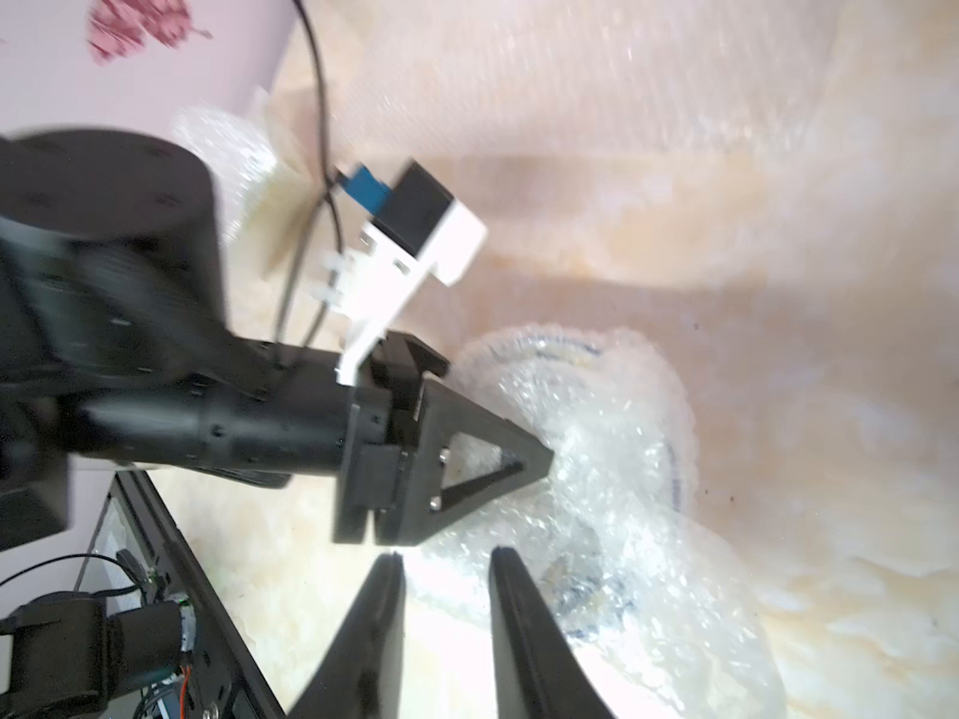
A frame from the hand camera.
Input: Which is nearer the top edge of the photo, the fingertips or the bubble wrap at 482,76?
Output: The bubble wrap at 482,76 is closer to the top edge than the fingertips.
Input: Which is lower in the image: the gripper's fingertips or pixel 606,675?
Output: In the image, pixel 606,675 appears lower than the gripper's fingertips.
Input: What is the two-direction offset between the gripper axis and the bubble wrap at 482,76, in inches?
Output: Move the gripper 1.0 in right and 5.1 in up.
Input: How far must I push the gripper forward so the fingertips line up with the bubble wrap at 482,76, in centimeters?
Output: Looks like 34.2 cm.
